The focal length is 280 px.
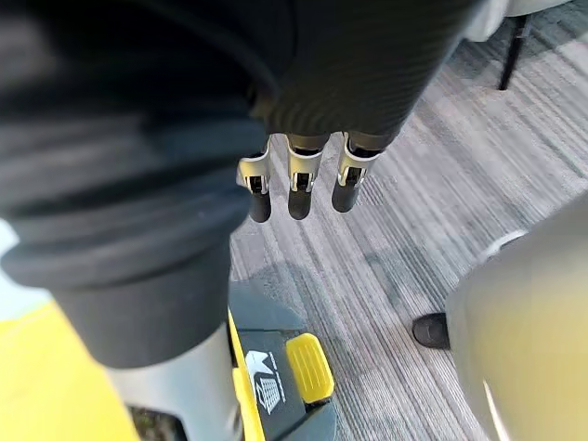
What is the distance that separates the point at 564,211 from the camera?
17.2 centimetres

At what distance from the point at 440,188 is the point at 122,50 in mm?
661

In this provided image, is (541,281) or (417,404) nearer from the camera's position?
(541,281)

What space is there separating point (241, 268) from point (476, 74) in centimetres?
71.4

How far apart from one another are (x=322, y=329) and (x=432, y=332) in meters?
0.211

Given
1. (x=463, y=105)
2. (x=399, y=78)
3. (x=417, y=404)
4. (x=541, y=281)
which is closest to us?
(x=399, y=78)

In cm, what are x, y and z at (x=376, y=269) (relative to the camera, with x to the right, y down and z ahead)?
(17.5, 10.5, 59.6)

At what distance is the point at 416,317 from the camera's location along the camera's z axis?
21.34 inches

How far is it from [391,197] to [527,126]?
0.295m

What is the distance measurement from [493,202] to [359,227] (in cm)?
26.2

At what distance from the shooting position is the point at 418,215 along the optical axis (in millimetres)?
603

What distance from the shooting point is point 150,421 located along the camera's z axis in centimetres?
6.1

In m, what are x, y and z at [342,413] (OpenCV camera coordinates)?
(0.094, 0.376, 0.533)

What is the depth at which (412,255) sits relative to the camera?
1.905 ft

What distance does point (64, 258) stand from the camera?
45 mm

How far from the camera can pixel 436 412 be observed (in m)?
0.485

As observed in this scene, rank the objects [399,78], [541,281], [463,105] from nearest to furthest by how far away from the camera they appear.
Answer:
[399,78]
[541,281]
[463,105]

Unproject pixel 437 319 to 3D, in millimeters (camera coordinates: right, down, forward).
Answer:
(260, 181, 510)

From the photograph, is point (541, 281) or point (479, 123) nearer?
point (541, 281)

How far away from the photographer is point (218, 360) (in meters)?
0.068

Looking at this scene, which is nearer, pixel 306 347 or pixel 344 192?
pixel 344 192

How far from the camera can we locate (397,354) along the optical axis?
53.3 centimetres

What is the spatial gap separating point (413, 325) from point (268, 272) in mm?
335
